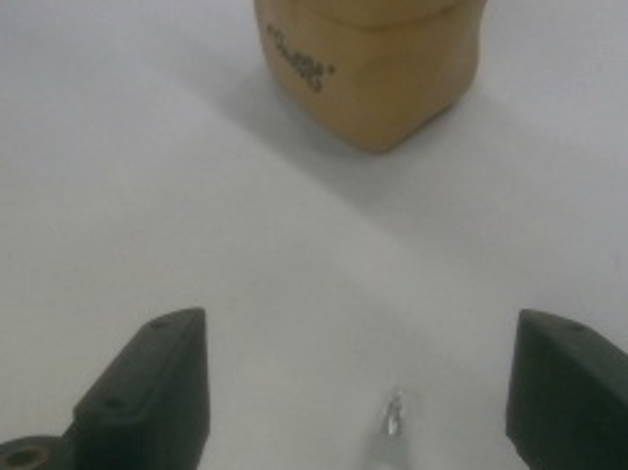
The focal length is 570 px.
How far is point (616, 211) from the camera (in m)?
0.20
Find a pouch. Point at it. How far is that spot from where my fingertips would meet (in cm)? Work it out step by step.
Where the fingertips would meet: pixel (352, 342), depth ≈ 11.2 cm
Pouch: pixel (367, 63), depth ≈ 17.8 cm
Forward = object depth - fingertip depth = 17.8 - 11.2 = 6.6 cm
Right of the fingertips ≈ 1.0 cm
Down from the fingertips ≈ -8.4 cm
Straight-line distance = sqrt(forward^2 + right^2 + down^2) = sqrt(6.6^2 + 1.0^2 + (-8.4)^2) = 10.7 cm
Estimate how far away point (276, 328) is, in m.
0.19
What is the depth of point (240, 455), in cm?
17.7
